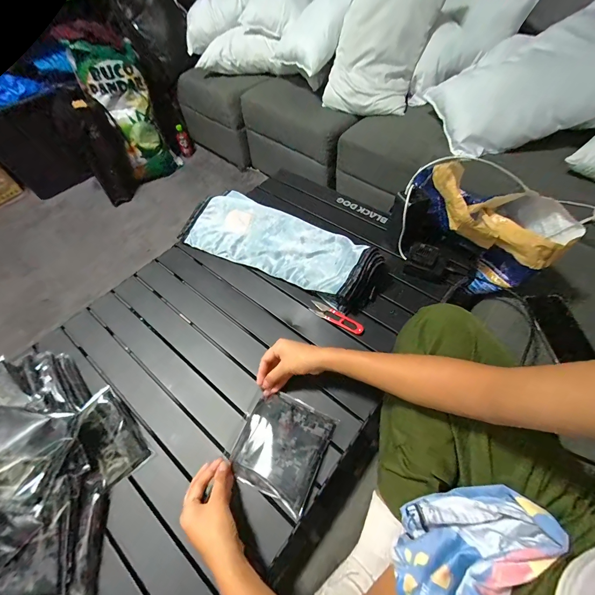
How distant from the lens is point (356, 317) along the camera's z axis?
59.6 centimetres

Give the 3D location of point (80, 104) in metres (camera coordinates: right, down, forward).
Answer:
(-0.966, -0.860, 1.335)

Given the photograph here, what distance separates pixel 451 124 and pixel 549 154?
36.7 cm

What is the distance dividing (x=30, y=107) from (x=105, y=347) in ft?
4.853

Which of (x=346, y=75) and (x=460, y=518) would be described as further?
(x=346, y=75)

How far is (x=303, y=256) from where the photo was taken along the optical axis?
0.659m

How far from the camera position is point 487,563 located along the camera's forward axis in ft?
1.128

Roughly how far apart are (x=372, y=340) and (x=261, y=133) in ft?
3.898

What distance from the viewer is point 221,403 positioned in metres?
0.519

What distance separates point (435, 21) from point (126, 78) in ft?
4.140

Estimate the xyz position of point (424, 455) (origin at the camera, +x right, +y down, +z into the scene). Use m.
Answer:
(0.178, 0.221, 0.420)

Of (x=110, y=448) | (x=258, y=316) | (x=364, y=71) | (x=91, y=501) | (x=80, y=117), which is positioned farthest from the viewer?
(x=80, y=117)

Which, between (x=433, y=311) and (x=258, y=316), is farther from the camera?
(x=258, y=316)

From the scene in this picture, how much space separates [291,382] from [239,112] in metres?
1.315

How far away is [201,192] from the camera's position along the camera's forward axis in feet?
5.122

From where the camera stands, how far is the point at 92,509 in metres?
0.422

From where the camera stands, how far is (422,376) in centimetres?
39.1

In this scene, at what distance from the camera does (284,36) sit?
139.6 centimetres

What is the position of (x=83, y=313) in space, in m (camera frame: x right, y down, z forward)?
(-0.456, 0.035, 0.640)

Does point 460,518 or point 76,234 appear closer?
point 460,518

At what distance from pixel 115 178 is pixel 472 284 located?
5.423ft

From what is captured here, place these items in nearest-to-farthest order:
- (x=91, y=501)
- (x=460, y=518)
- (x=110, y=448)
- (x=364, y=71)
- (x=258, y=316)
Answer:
(x=460, y=518) → (x=91, y=501) → (x=110, y=448) → (x=258, y=316) → (x=364, y=71)

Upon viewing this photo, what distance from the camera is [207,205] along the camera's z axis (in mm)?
760
